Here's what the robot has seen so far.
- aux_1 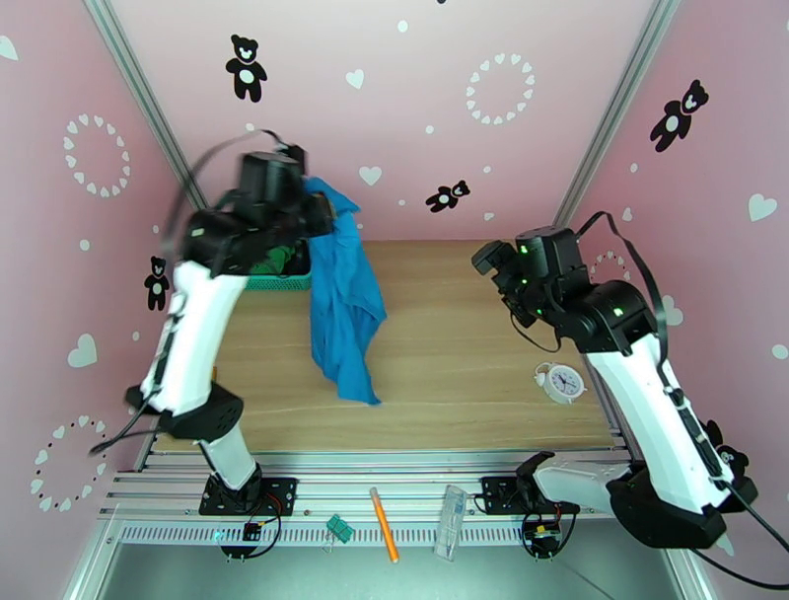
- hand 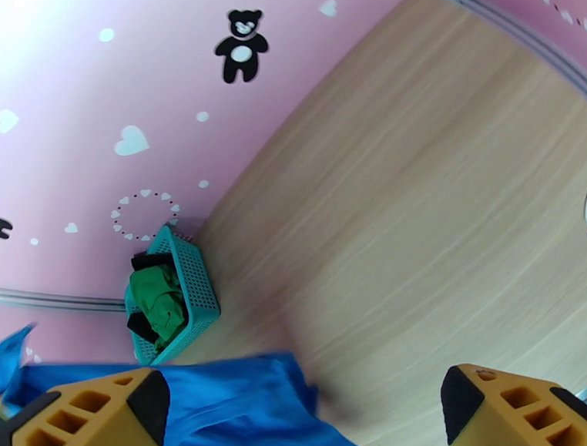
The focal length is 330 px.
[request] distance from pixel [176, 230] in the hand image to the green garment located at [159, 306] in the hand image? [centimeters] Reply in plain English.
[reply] A string stretched from pixel [176, 230] in the hand image to the green garment located at [159, 306] in the hand image would measure 19.2 centimeters.
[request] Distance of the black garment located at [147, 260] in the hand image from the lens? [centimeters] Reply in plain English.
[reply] The black garment located at [147, 260] in the hand image has a depth from the camera of 74.5 centimeters.
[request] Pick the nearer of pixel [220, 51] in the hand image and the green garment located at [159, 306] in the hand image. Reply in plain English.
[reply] Looking at pixel [220, 51] in the hand image and the green garment located at [159, 306] in the hand image, the camera sits closer to pixel [220, 51] in the hand image.
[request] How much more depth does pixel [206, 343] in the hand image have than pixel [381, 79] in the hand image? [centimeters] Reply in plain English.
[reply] The distance from the camera to pixel [206, 343] in the hand image exceeds that to pixel [381, 79] in the hand image by 21.1 centimeters.
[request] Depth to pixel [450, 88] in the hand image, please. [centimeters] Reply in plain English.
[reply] Pixel [450, 88] in the hand image has a depth from the camera of 42.7 centimeters.
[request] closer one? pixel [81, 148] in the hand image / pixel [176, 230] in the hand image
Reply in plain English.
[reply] For pixel [81, 148] in the hand image versus pixel [176, 230] in the hand image, closer to the camera is pixel [81, 148] in the hand image.
